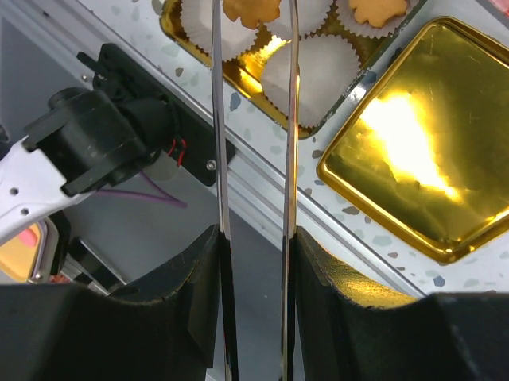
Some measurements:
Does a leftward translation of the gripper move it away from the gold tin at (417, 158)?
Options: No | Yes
Yes
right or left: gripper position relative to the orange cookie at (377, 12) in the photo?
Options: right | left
left
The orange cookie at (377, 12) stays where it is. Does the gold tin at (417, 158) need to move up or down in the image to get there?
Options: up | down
up
